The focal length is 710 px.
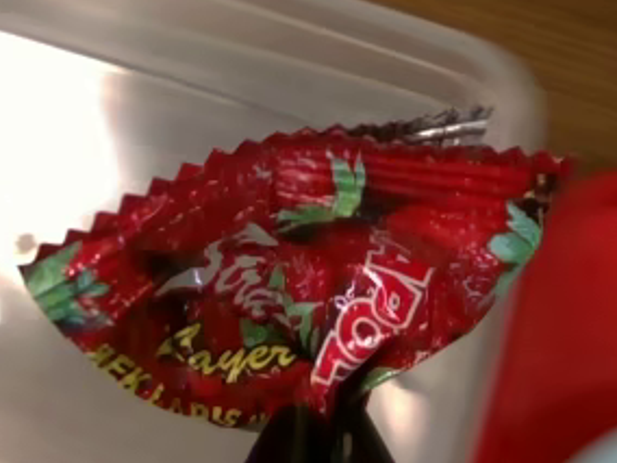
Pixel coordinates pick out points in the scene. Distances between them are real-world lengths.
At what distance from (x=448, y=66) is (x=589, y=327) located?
11.9 centimetres

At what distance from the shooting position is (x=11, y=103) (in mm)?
278

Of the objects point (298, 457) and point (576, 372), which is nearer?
point (298, 457)

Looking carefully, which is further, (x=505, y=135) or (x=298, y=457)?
(x=505, y=135)

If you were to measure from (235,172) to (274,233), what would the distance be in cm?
1.0

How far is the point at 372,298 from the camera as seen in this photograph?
0.10 metres

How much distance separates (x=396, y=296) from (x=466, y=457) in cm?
19.9

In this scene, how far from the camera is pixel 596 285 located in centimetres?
27.7

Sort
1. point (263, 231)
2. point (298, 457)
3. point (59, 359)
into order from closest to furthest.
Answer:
point (298, 457)
point (263, 231)
point (59, 359)

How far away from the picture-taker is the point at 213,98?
0.914 feet

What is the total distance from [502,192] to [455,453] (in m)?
0.20

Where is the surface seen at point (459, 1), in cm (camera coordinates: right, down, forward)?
(6.4, -9.7, 28.9)

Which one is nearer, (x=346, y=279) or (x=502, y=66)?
(x=346, y=279)

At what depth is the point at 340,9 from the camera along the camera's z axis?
11.31 inches

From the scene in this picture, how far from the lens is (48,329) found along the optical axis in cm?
27.1

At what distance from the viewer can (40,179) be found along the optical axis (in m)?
0.28

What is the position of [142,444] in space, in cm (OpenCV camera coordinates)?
(-6.2, 7.9, 26.8)

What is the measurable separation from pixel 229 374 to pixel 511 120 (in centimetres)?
21.6

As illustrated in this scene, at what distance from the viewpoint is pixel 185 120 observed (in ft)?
0.91

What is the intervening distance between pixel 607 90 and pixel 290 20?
0.14 metres

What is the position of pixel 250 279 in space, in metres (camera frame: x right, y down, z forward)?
(-0.008, 0.007, 0.102)

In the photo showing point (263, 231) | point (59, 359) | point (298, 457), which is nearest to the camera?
point (298, 457)

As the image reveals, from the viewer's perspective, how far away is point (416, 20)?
288 millimetres
